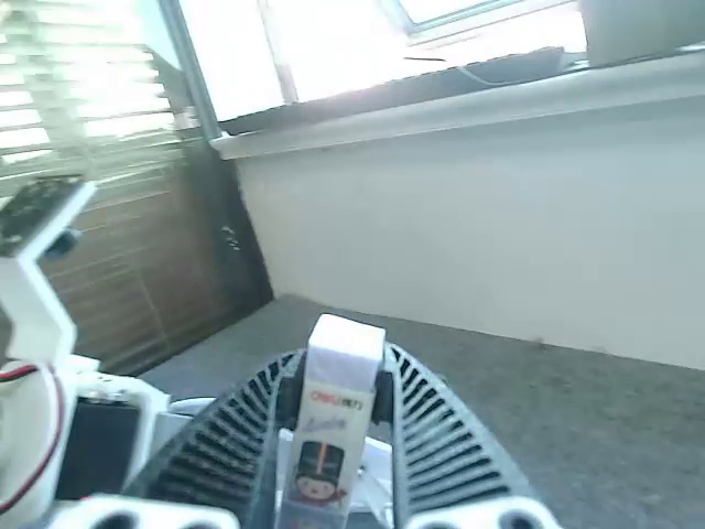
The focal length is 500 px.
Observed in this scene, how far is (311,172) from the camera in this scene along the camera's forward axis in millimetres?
671

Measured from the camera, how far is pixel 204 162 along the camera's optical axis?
784mm

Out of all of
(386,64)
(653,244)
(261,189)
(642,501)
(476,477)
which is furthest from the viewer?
(386,64)

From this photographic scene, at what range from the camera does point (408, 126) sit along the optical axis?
0.514 metres

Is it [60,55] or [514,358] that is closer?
[514,358]

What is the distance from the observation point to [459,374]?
20.48 inches

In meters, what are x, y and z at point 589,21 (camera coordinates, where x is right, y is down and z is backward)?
(0.172, -0.186, -0.381)

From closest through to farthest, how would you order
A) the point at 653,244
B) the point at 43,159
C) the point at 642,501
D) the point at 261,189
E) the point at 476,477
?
the point at 476,477
the point at 642,501
the point at 653,244
the point at 43,159
the point at 261,189

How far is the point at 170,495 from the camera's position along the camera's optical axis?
0.263 ft

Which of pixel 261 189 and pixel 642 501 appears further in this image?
pixel 261 189

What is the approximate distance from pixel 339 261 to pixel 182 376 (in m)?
0.259

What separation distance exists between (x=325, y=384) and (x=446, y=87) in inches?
15.90

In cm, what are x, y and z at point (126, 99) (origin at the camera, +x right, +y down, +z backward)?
(-34.3, -23.7, -71.6)

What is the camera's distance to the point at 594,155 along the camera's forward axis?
43.3cm

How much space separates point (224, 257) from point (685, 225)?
2.099 feet

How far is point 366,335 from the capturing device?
13.0cm

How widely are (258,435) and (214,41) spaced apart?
2.725 feet

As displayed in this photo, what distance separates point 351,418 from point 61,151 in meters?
0.693

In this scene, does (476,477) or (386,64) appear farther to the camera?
(386,64)

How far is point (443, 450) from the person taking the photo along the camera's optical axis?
0.094m

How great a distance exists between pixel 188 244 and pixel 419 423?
29.05 inches

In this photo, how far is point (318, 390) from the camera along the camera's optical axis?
12.3cm

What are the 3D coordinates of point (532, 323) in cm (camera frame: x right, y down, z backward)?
(18.2, 6.3, -54.1)
